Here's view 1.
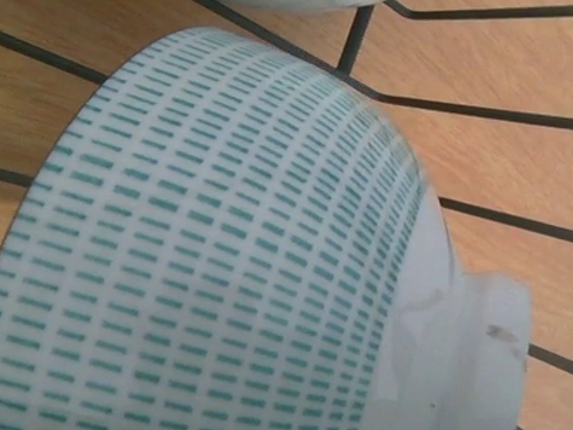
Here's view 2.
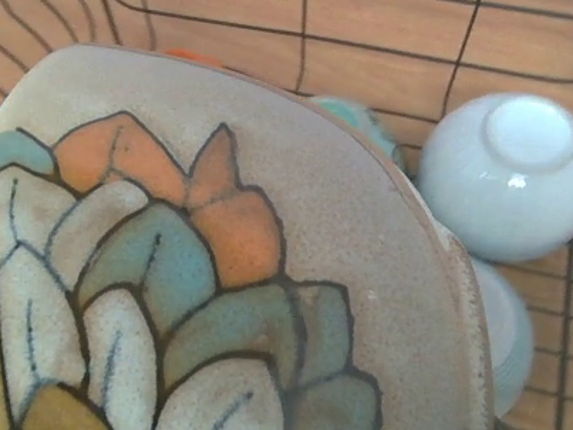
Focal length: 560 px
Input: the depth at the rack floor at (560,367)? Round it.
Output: 0.37 m.
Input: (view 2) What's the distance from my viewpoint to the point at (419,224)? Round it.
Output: 0.08 m.
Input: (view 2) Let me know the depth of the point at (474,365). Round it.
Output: 0.08 m.
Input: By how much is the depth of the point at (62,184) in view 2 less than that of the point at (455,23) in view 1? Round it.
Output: 0.16 m.
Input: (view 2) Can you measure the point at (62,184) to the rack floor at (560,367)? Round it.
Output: 0.38 m.
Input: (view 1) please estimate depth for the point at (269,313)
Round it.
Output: 0.07 m.
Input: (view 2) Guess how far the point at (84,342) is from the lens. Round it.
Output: 0.06 m.
